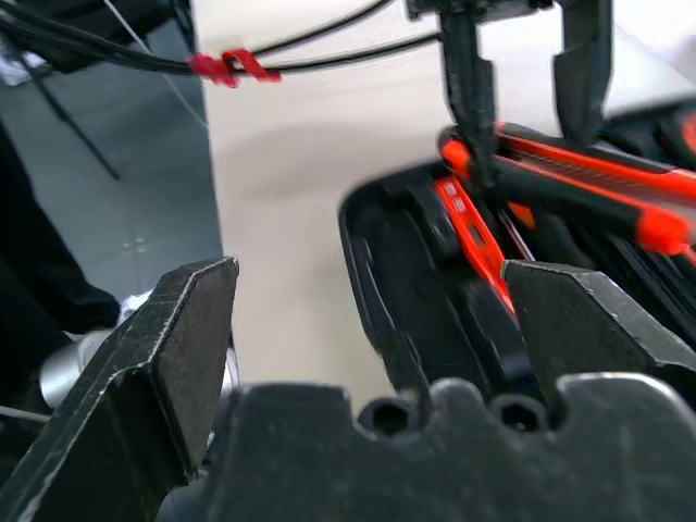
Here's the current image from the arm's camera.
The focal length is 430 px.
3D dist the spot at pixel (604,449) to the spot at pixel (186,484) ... 5.9 cm
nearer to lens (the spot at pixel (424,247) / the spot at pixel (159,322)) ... the spot at pixel (159,322)
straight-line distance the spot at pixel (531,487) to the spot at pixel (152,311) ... 5.6 cm
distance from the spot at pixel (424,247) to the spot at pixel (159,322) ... 20.3 cm
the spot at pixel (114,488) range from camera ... 5.6 cm
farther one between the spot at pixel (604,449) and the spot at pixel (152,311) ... the spot at pixel (152,311)
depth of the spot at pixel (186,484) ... 6.7 cm
